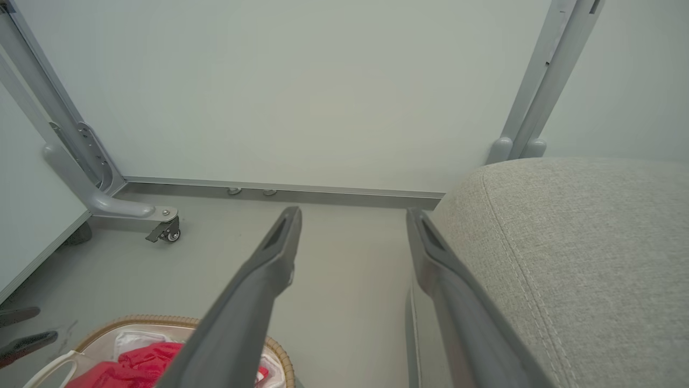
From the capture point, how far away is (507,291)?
7.85 inches

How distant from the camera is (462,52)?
45.4cm

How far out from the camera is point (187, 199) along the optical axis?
0.756 m

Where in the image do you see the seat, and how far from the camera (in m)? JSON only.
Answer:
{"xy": [581, 258], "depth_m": 0.188}

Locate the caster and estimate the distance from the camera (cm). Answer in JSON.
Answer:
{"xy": [166, 232], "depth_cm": 60.4}

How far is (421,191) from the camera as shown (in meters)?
0.656

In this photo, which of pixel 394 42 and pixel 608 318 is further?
pixel 394 42

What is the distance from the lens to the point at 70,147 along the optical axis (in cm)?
59.7

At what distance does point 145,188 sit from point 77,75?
35.7 cm

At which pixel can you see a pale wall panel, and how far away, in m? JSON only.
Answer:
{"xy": [296, 96], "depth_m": 0.529}

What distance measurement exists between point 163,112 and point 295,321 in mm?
528

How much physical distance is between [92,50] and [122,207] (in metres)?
0.333

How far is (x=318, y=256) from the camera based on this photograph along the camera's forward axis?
23.67 inches

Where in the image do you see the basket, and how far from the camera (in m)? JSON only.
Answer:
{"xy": [178, 321], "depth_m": 0.345}

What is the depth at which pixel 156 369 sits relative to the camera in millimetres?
318

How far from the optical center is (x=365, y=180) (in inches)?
25.64

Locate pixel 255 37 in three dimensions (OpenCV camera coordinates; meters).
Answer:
(-0.159, -0.279, 0.466)

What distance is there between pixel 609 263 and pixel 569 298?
0.140ft

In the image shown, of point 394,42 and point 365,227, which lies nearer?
point 394,42

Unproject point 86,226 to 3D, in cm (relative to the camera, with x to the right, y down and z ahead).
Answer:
(-64.7, 8.4, 63.5)

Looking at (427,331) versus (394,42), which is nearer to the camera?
(427,331)
